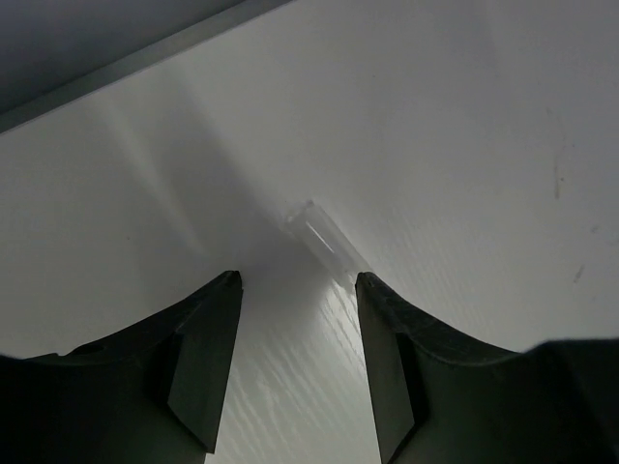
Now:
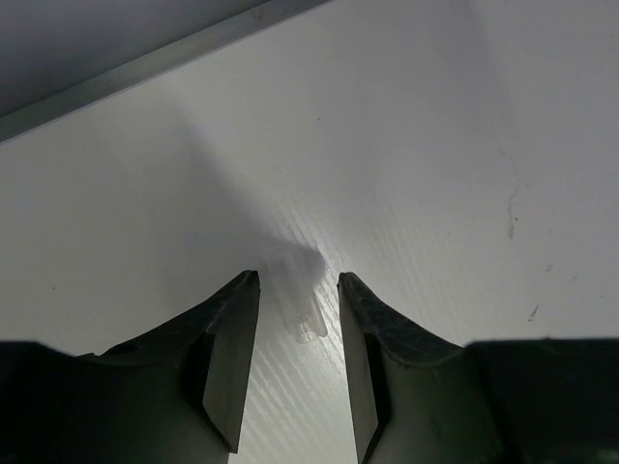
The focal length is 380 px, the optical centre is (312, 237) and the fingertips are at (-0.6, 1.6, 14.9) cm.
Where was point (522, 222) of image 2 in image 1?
[569, 182]
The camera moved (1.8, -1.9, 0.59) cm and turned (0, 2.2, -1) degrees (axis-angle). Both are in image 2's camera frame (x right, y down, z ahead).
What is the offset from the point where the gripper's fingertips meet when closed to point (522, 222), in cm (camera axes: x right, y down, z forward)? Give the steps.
Match in image 1: (569, 182)
Lens distortion: small
Corrected for the turn = (569, 182) rotated by (0, -2.2, 1) degrees = (549, 188)
Disparity in y = 188 - 222 = -34 px
Pixels from centre = 188 - 237 = -49 px
Depth = (focal length * move down - pixels from centre * move ahead) / disparity = (380 * (-1.9) - (-49) * 0.59) / (-34) = (-722 - (-28.91)) / (-34) = -693.09 / (-34) = 20.4 cm
Right of the camera = (x - centre x) * depth / focal length = (522 - 312) * 20.4 / 380 = 11.3 cm
Down from the camera = (y - centre y) * depth / focal length = (222 - 237) * 20.4 / 380 = -0.8 cm
From the fingertips = (right, down, depth) - fingertips = (11.3, -0.8, 20.4) - (-0.6, 1.6, 14.9) = (11.9, -2.4, 5.5) cm
If I closed now, would that point be between the fingertips? no
